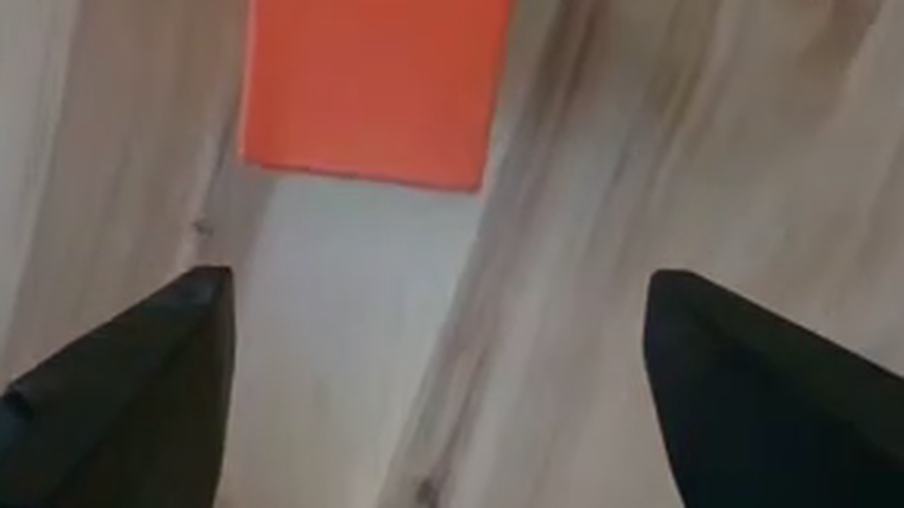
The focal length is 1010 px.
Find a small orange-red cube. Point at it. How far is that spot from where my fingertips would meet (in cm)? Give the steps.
Where the fingertips would meet: at (458, 321), depth ≈ 11.0 cm
Small orange-red cube: at (373, 48), depth ≈ 11.9 cm
Forward = object depth - fingertip depth = 11.9 - 11.0 = 0.9 cm
Right of the fingertips ≈ -0.9 cm
Down from the fingertips ≈ -3.1 cm
Total distance = sqrt(forward^2 + right^2 + down^2) = sqrt(0.9^2 + (-0.9)^2 + (-3.1)^2) = 3.4 cm
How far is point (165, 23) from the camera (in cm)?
14.8
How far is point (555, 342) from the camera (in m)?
0.16
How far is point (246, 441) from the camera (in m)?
0.17
